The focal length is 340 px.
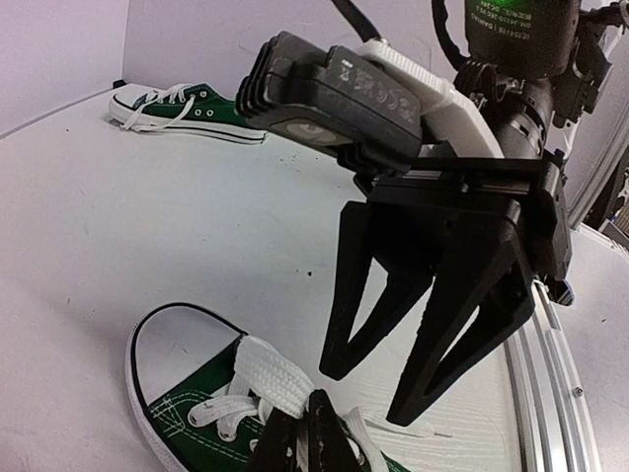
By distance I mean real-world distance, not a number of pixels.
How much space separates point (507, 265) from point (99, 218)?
328 mm

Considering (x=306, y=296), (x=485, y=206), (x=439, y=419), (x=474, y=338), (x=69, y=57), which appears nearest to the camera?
(x=485, y=206)

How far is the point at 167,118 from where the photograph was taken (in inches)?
17.10

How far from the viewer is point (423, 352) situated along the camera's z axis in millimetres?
105

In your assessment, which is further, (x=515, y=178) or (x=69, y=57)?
(x=69, y=57)

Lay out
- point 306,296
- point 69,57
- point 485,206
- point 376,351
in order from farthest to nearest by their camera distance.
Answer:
point 69,57 > point 306,296 > point 376,351 > point 485,206

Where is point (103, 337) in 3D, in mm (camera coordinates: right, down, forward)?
(-146, 71, 195)

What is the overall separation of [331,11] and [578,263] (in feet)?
2.02

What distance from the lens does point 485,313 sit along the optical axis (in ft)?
0.43

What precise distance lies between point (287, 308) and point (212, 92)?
343 millimetres

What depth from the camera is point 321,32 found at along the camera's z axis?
52.7 cm

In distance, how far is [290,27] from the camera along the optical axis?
0.53 meters

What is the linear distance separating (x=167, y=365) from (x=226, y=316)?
0.09 meters

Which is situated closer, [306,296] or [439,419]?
[439,419]

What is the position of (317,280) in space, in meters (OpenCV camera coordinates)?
(0.003, 0.040, 0.300)

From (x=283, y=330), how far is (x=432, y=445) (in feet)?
0.46

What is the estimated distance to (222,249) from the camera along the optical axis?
299mm

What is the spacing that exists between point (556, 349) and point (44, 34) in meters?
0.86

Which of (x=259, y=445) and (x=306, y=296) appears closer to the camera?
(x=259, y=445)

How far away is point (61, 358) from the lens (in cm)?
17.0

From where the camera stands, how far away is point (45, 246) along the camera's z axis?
0.23 meters

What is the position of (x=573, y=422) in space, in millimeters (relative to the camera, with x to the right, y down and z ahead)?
(235, 169, 210)

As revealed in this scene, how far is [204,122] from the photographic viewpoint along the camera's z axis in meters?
0.45
